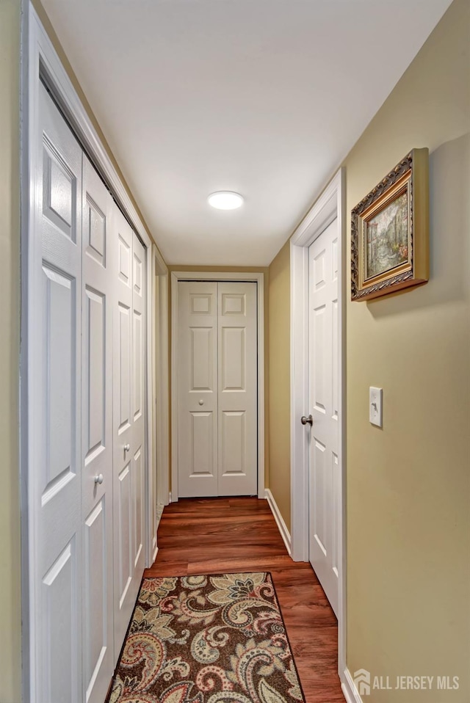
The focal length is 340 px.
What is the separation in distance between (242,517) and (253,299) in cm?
203

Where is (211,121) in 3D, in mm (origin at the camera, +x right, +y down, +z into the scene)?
(-85, -817, 1191)

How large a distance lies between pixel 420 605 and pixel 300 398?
4.72 feet

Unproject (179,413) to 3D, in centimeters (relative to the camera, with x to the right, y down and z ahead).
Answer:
(-55, 61, 332)

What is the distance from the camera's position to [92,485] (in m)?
1.21

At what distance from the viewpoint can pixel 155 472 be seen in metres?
2.66

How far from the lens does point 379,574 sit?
1162 millimetres

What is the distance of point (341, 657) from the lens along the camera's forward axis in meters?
1.44

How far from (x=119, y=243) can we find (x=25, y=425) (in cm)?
110

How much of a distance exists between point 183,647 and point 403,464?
142cm

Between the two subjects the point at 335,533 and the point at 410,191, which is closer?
the point at 410,191

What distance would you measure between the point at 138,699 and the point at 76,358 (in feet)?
4.67

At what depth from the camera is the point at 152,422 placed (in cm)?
231

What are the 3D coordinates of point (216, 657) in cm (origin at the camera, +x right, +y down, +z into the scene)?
(-9, 141, 154)

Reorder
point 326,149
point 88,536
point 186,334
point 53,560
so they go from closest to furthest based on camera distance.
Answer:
1. point 53,560
2. point 88,536
3. point 326,149
4. point 186,334

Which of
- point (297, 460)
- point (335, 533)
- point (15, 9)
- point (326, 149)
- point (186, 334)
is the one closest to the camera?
point (15, 9)

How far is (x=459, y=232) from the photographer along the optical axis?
797 mm

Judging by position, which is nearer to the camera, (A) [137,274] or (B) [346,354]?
(B) [346,354]

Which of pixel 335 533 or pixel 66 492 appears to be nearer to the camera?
pixel 66 492

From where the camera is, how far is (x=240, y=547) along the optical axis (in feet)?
8.07

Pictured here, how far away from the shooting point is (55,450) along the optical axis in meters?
0.91

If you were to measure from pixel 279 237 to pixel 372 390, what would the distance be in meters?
1.59

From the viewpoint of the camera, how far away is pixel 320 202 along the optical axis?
5.64 ft
